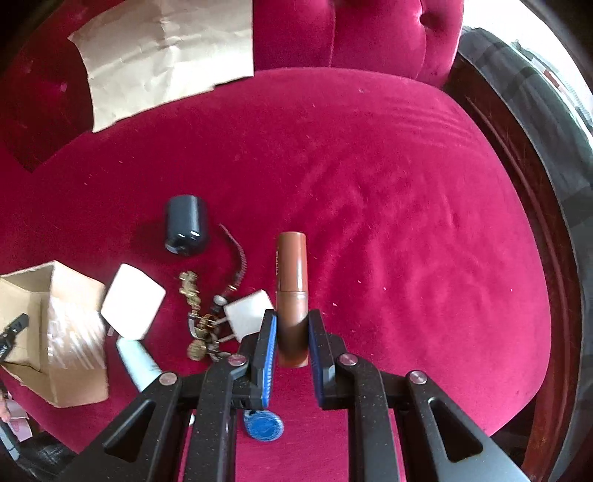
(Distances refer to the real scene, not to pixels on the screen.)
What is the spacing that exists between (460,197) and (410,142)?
8.6cm

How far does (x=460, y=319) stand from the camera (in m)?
0.164

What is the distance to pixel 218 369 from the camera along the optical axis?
0.069 metres

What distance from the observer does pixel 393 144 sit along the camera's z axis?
0.706 feet

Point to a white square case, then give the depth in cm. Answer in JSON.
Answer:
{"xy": [133, 300], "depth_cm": 14.3}

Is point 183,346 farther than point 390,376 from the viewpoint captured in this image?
Yes

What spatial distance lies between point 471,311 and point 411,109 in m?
0.273

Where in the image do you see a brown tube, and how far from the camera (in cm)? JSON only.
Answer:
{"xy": [291, 270], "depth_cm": 11.4}

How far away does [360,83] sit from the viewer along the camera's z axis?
0.258m

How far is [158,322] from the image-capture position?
0.522ft

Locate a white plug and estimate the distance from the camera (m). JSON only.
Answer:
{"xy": [246, 315], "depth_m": 0.141}

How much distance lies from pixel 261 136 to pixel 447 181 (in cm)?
21.3

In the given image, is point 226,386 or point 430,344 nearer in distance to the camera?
point 226,386

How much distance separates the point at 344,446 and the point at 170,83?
0.499 m

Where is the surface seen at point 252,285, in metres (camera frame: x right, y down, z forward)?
(-0.032, 0.022, 0.170)

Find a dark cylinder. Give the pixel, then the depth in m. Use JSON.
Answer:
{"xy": [186, 226], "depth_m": 0.150}

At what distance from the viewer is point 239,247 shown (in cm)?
17.7

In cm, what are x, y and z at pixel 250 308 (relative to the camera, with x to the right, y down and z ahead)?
(-2.8, 3.3, 14.2)

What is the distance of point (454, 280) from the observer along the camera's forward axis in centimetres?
17.6

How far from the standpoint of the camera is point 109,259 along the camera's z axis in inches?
6.86

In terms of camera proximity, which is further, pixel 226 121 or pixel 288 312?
pixel 226 121

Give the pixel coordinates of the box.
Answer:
[74,333]

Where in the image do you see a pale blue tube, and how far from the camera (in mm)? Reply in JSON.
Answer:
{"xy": [138, 365], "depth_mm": 131}
